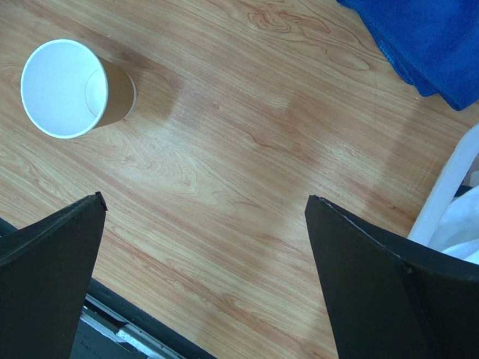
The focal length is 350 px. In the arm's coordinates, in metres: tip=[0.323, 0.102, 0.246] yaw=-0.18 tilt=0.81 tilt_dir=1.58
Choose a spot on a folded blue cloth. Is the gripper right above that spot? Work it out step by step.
Folded blue cloth: pixel (458, 25)
Spot straight below the gripper: (250, 158)
Gap right in the image ≈ 0.177 m
Gap up in the image ≈ 0.116 m
Image right, in the arm's axes = (cos(yaw), sin(yaw)) = (cos(-0.18), sin(-0.18)) = (0.984, -0.179)
Image up, in the arm's axes = (-sin(yaw), cos(yaw)) = (0.179, 0.984)
Move = gap right * image right + gap up * image up = 0.177 * (0.984, -0.179) + 0.116 * (0.179, 0.984) = (0.195, 0.082) m
New position = tip + move = (0.323, 0.102) + (0.195, 0.082) = (0.518, 0.184) m
Length of the move = sqrt(0.195^2 + 0.082^2) = 0.212 m
Lined up (within 0.02 m)? 0.212 >= 0.02, so no
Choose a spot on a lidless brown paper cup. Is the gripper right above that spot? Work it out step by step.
Lidless brown paper cup: pixel (66, 88)
Spot straight below the gripper: (250, 158)
Gap right in the image ≈ -0.189 m
Gap up in the image ≈ 0.076 m
Image right, in the arm's axes = (cos(yaw), sin(yaw)) = (cos(-0.18), sin(-0.18)) = (0.984, -0.179)
Image up, in the arm's axes = (-sin(yaw), cos(yaw)) = (0.179, 0.984)
Move = gap right * image right + gap up * image up = -0.189 * (0.984, -0.179) + 0.076 * (0.179, 0.984) = (-0.172, 0.109) m
New position = tip + move = (0.323, 0.102) + (-0.172, 0.109) = (0.151, 0.211) m
Length of the move = sqrt((-0.172)^2 + 0.109^2) = 0.204 m
Lined up (within 0.02 m)? 0.204 >= 0.02, so no
